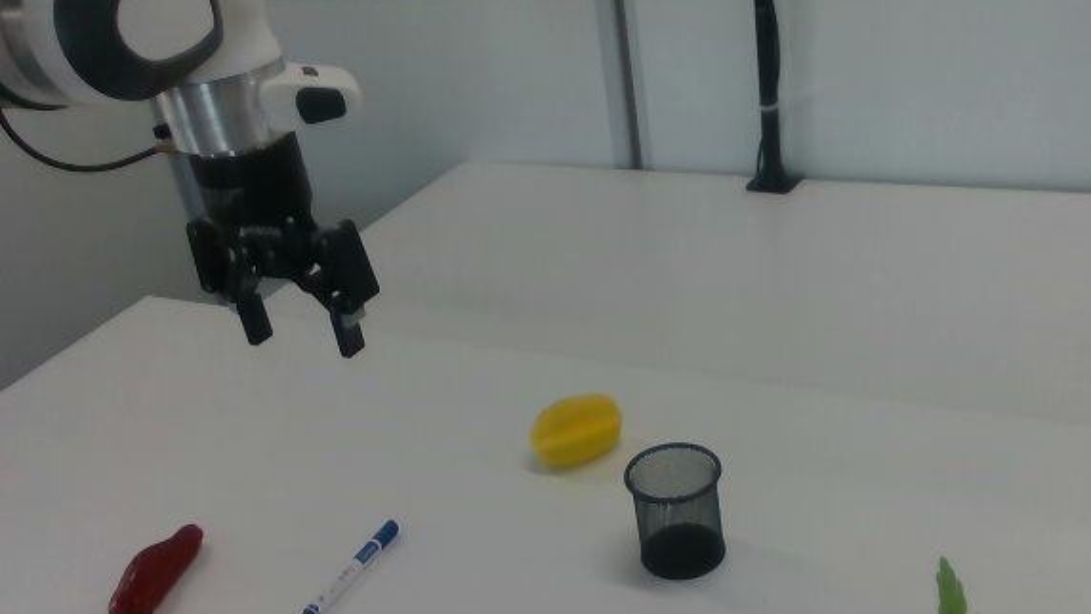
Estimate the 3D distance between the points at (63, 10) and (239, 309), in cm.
29.2
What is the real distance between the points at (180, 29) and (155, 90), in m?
0.040
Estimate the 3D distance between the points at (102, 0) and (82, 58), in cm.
3.4
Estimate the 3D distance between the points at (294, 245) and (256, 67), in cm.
12.6
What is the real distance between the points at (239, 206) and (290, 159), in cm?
4.9
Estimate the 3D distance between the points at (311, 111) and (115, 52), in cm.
15.1
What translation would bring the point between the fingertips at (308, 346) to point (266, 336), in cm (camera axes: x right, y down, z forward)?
-3.9, -0.9, 2.0
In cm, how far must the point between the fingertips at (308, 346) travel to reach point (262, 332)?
4.5
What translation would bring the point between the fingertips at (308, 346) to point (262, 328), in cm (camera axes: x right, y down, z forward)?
-4.0, -1.5, 1.5
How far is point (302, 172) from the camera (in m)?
0.828
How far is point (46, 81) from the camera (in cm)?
67.7
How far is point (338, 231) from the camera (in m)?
0.820
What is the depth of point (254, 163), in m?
0.791
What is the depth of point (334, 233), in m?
0.817
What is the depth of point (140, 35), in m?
0.670
